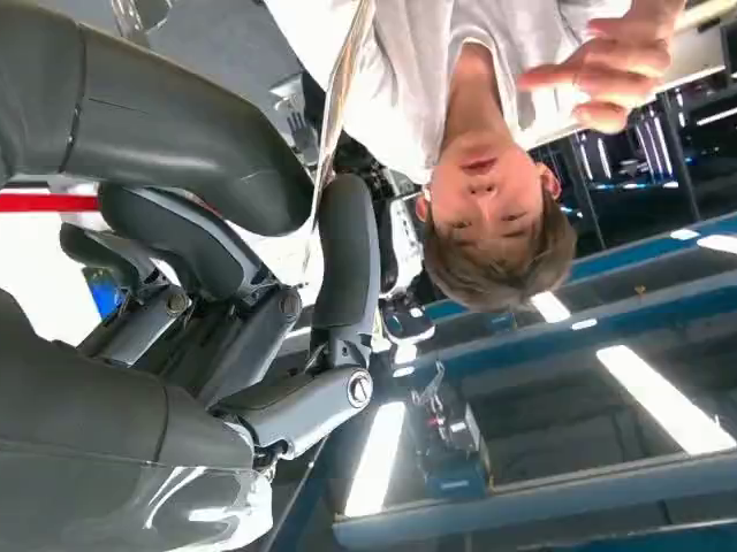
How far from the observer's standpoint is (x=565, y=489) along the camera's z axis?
2.16 metres

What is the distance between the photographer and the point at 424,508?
7.561ft

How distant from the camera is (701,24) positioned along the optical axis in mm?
2492

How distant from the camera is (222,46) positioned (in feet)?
8.38

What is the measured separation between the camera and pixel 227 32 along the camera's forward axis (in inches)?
96.17

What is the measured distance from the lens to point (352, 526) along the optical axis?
95.53 inches

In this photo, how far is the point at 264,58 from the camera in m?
2.84
